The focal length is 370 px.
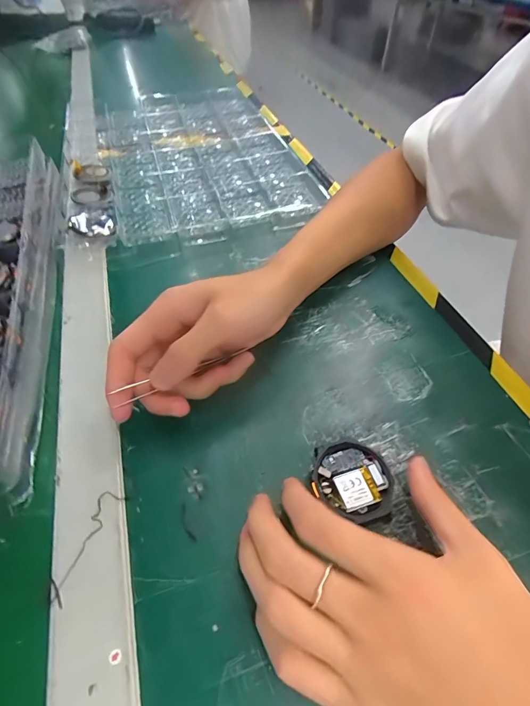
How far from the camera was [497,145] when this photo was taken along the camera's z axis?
288 mm

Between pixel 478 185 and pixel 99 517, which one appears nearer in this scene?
pixel 99 517

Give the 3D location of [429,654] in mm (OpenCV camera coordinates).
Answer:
(63, 116, 141)

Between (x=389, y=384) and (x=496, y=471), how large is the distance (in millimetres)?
87

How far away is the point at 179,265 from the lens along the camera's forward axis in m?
0.39

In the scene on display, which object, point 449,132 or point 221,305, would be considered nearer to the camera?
point 221,305

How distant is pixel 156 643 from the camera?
0.600ft

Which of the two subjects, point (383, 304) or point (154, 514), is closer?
point (154, 514)

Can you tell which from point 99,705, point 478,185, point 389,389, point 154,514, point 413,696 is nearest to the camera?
point 413,696

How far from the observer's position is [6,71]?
1273mm

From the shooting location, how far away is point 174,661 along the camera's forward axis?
17.9 cm

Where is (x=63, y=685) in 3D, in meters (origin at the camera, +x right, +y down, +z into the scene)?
(-0.094, 0.155, 0.172)

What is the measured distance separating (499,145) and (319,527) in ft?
1.02

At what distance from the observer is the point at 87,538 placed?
211 millimetres

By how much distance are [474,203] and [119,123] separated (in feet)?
1.85

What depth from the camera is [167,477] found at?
0.23m

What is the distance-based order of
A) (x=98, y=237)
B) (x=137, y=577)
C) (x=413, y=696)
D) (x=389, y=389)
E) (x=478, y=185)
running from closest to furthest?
(x=413, y=696)
(x=137, y=577)
(x=389, y=389)
(x=478, y=185)
(x=98, y=237)

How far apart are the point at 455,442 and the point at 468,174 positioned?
0.22 meters

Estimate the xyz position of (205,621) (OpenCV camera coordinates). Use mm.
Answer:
(-31, 138, 189)

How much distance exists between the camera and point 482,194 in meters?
0.31

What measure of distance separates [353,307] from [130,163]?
0.40 meters

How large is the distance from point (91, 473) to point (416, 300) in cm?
30.6

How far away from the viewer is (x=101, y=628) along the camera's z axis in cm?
18.5
